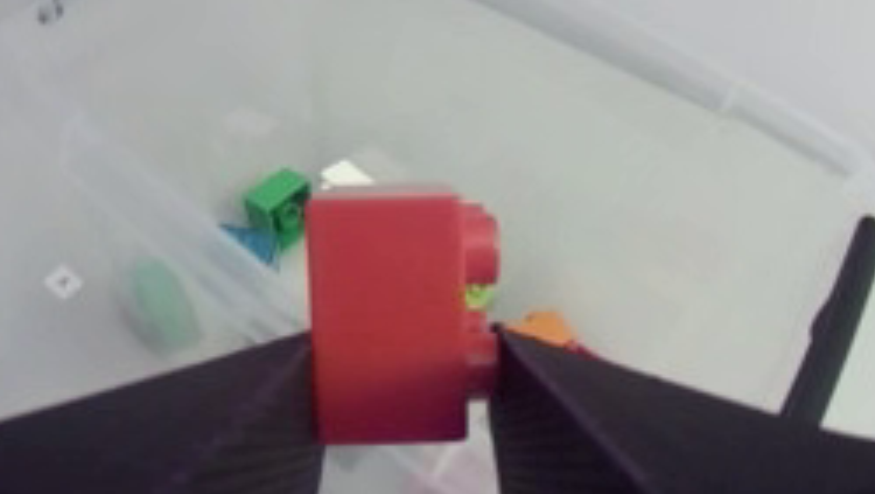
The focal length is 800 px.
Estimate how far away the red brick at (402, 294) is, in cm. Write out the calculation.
True span ≈ 3.1 cm
Edges: (402, 190), (402, 443)
Span in the image = 443 − 190 = 253 px
Depth = focal length × true span / span in the image = 800 × 3.1 / 253 = 9.8 cm
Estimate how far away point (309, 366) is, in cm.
9.0
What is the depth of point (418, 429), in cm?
9.3
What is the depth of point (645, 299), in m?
0.339
